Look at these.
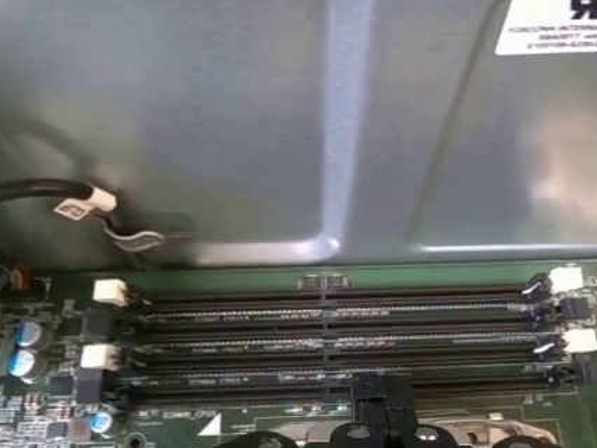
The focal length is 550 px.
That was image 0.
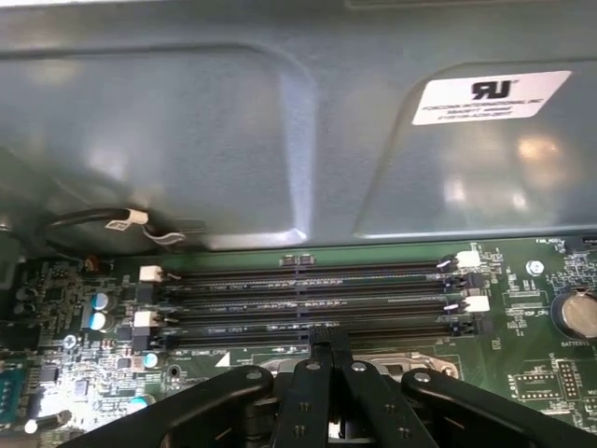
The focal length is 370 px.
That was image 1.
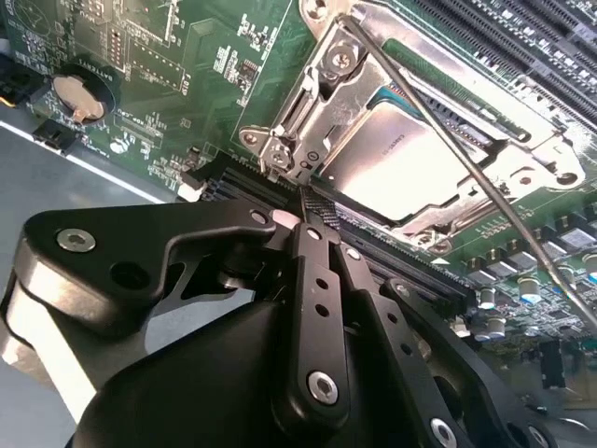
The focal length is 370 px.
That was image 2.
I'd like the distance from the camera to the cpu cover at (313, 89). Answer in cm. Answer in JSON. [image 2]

{"answer_cm": 11.1}

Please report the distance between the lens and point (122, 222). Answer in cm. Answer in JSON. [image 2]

{"answer_cm": 8.0}

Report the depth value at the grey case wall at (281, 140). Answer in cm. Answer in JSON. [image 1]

{"answer_cm": 10.2}

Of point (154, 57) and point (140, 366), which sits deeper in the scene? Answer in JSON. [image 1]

{"answer": "point (140, 366)"}

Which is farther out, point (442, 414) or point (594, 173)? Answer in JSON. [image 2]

{"answer": "point (594, 173)"}

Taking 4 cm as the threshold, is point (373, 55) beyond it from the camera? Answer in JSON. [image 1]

{"answer": true}

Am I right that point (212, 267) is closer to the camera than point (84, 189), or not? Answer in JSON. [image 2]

{"answer": true}

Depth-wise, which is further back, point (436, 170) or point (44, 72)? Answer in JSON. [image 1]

{"answer": "point (436, 170)"}

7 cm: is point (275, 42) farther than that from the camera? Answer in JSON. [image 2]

{"answer": true}

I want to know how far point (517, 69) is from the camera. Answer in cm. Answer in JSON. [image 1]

{"answer_cm": 7.4}

